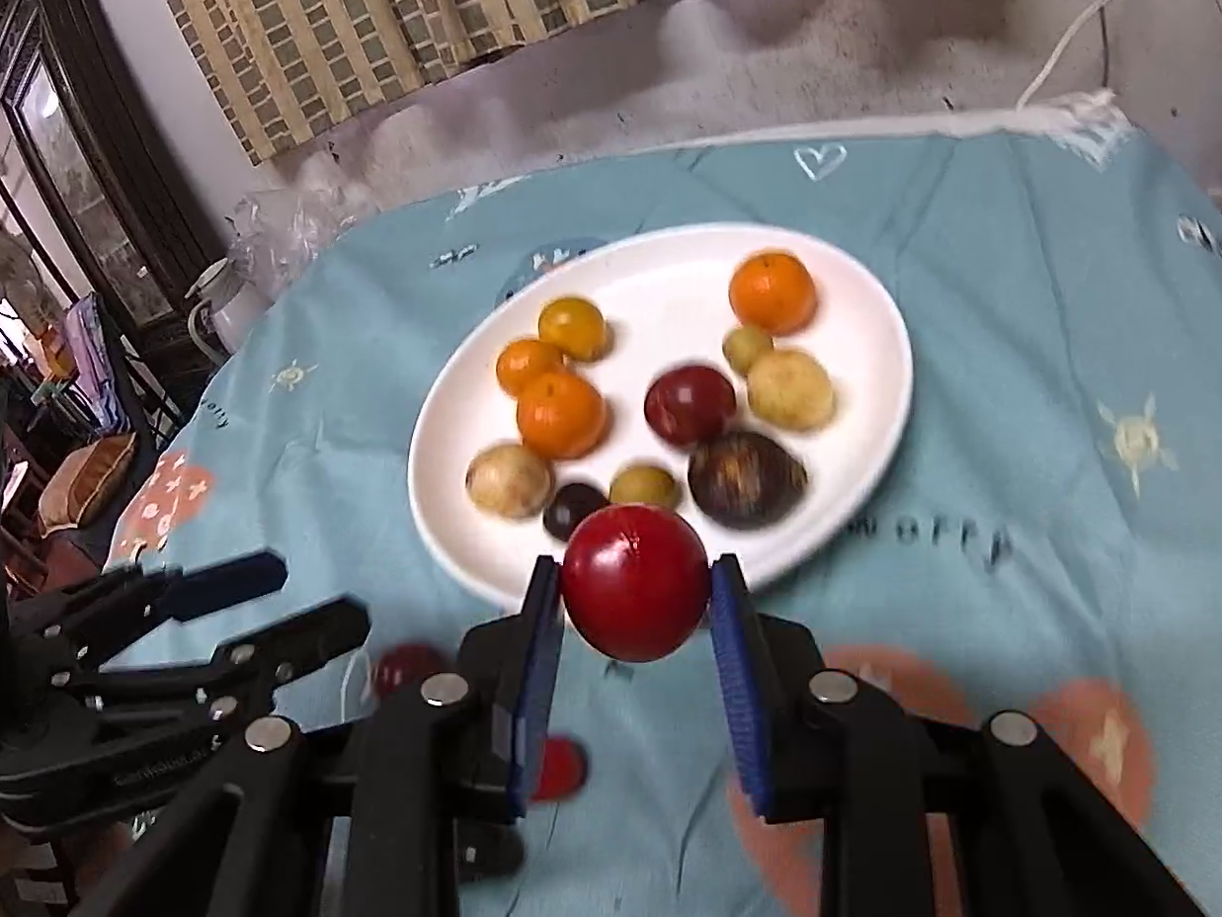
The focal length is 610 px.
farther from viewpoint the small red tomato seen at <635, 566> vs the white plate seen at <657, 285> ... The white plate
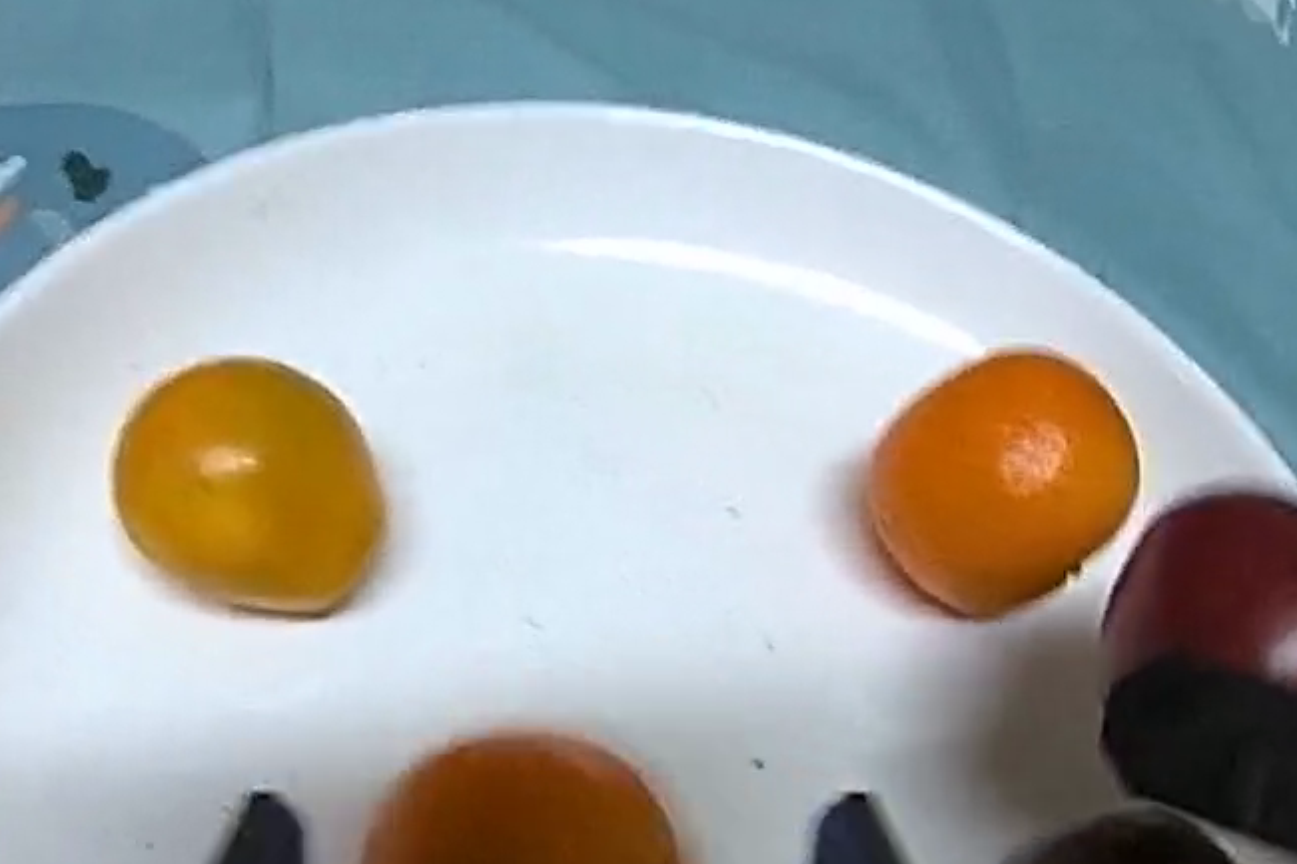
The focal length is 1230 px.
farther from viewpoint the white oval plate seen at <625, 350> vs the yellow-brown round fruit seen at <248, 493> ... The white oval plate
